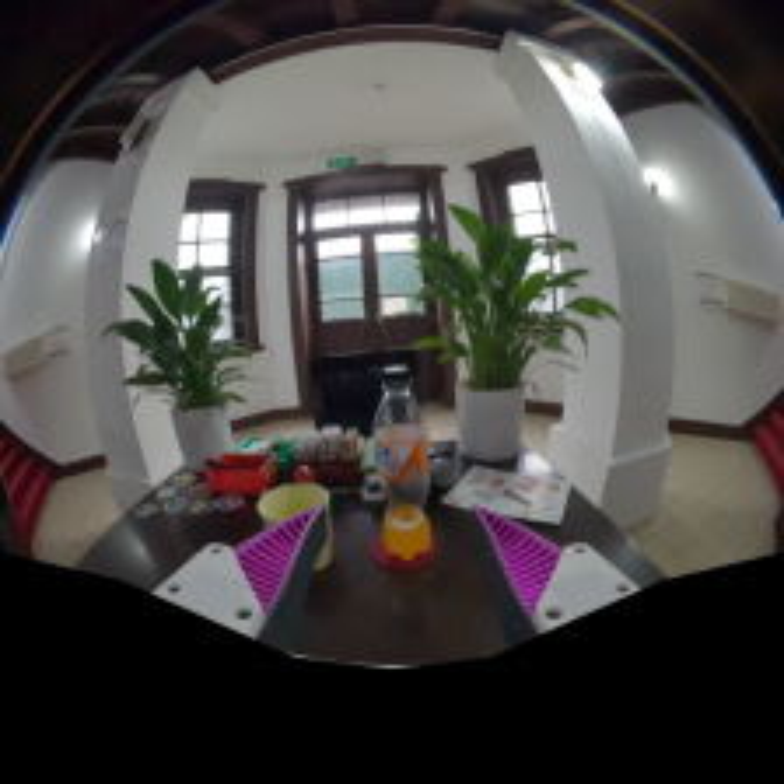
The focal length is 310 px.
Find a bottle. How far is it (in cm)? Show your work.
Position in the image: (397, 432)
Endpoints: (379, 462), (428, 462)
Apparent size = 428 − 379 = 49 px
Actual size ≈ 5.8 cm
Depth = focal length × actual size / apparent size = 310 × 5.8 / 49 = 36.7 cm
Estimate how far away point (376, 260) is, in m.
3.355
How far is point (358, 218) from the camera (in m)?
3.225
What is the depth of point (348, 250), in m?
3.321
